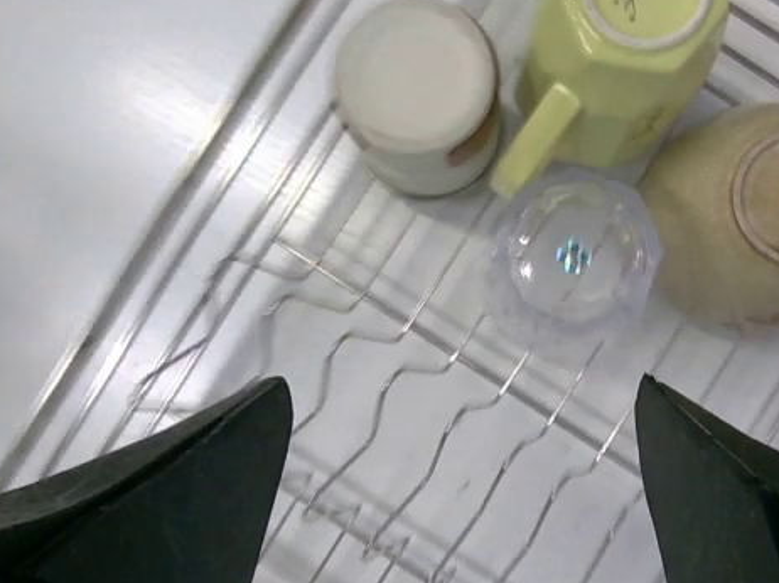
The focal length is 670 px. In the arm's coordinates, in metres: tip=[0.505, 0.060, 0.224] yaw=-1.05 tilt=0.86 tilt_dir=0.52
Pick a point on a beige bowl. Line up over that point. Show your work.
Beige bowl: at (764, 201)
Going straight down, the gripper lands at: (481, 341)
Offset right in the image ≈ 0.117 m
Offset up in the image ≈ 0.062 m
Image right, in the arm's axes = (cos(yaw), sin(yaw)) = (cos(-1.05), sin(-1.05)) = (0.498, -0.867)
Image up, in the arm's axes = (-sin(yaw), cos(yaw)) = (0.867, 0.498)
Move = offset right · image right + offset up · image up = 0.117 · (0.498, -0.867) + 0.062 · (0.867, 0.498) = (0.112, -0.071) m
Goal = tip + move = (0.505, 0.060) + (0.112, -0.071) = (0.617, -0.011) m
Distance to move = √(0.112² + (-0.071)²) = 0.133 m
Lined up before the move (within 0.02 m)? 0.133 ≥ 0.02, so no
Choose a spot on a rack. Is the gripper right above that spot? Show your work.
Rack: at (461, 550)
Going straight down, the gripper lands at: (481, 341)
Offset right in the image ≈ -0.011 m
Offset up in the image ≈ -0.114 m
Image right, in the arm's axes = (cos(yaw), sin(yaw)) = (cos(-1.05), sin(-1.05)) = (0.498, -0.867)
Image up, in the arm's axes = (-sin(yaw), cos(yaw)) = (0.867, 0.498)
Move = offset right · image right + offset up · image up = -0.011 · (0.498, -0.867) + (-0.114) · (0.867, 0.498) = (-0.104, -0.047) m
Goal = tip + move = (0.505, 0.060) + (-0.104, -0.047) = (0.401, 0.013) m
Distance to move = √((-0.104)² + (-0.047)²) = 0.114 m
Lined up (within 0.02 m)? 0.114 ≥ 0.02, so no
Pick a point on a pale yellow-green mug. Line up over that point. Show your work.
Pale yellow-green mug: at (633, 7)
Going straight down, the gripper lands at: (481, 341)
Offset right in the image ≈ 0.055 m
Offset up in the image ≈ 0.120 m
Image right, in the arm's axes = (cos(yaw), sin(yaw)) = (cos(-1.05), sin(-1.05)) = (0.498, -0.867)
Image up, in the arm's axes = (-sin(yaw), cos(yaw)) = (0.867, 0.498)
Move = offset right · image right + offset up · image up = 0.055 · (0.498, -0.867) + 0.120 · (0.867, 0.498) = (0.131, 0.012) m
Goal = tip + move = (0.505, 0.060) + (0.131, 0.012) = (0.636, 0.072) m
Distance to move = √(0.131² + 0.012²) = 0.132 m
Lined up before the move (within 0.02 m)? 0.132 ≥ 0.02, so no
